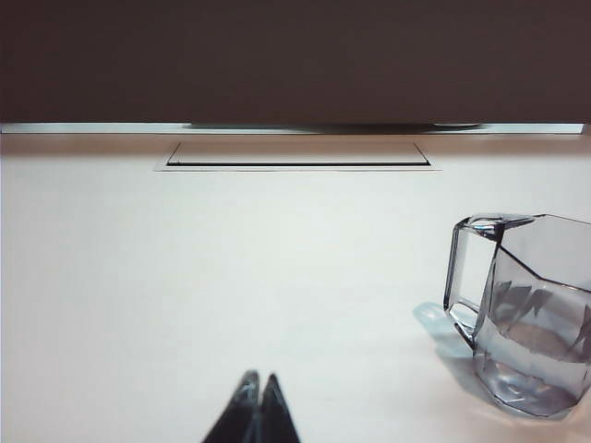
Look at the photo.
The difference in camera distance, the surface at (310, 98) minus the mug seen at (531, 315), is 44.0 cm.
Going straight from the surface at (309, 51) to the surface at (447, 100) covers 23.2 cm.
The estimated distance from the mug seen at (531, 315) to the surface at (254, 248) is 25.7 cm.
